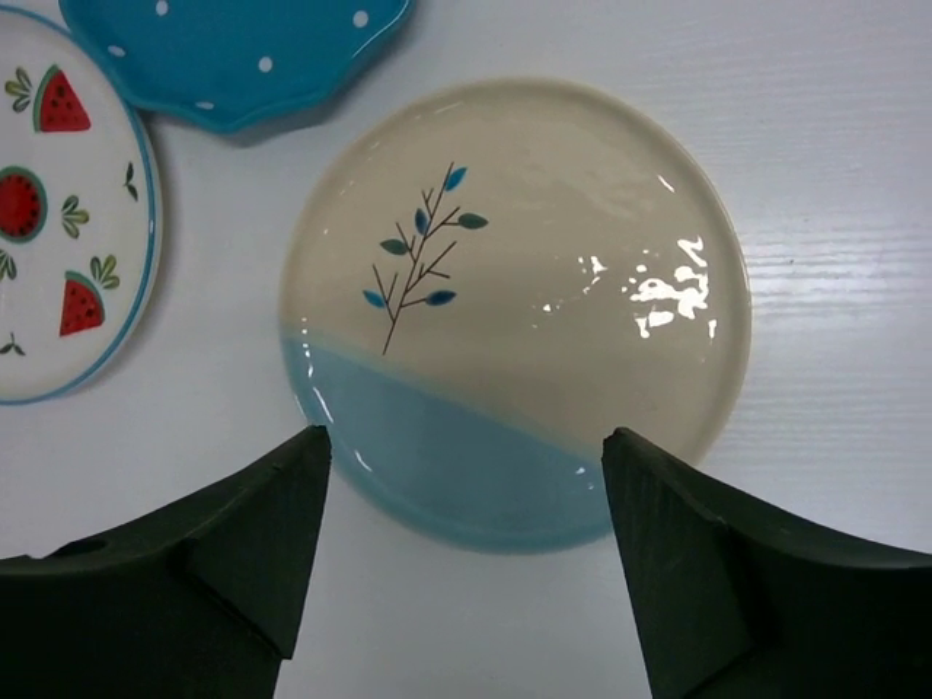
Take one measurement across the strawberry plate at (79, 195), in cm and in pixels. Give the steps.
Real size ≈ 16.9 cm
Edges: (80, 50), (80, 383)
Apparent size = 383 − 50 = 333 px
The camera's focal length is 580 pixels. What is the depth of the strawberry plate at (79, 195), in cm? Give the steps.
Distance = focal length × real size ÷ apparent size = 580 × 16.9 ÷ 333 = 29.4 cm
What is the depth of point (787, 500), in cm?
24.0
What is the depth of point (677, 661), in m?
0.10
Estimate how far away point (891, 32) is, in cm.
21.4
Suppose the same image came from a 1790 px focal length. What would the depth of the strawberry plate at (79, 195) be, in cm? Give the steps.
Distance = focal length × real size ÷ apparent size = 1790 × 16.9 ÷ 333 = 90.8 cm
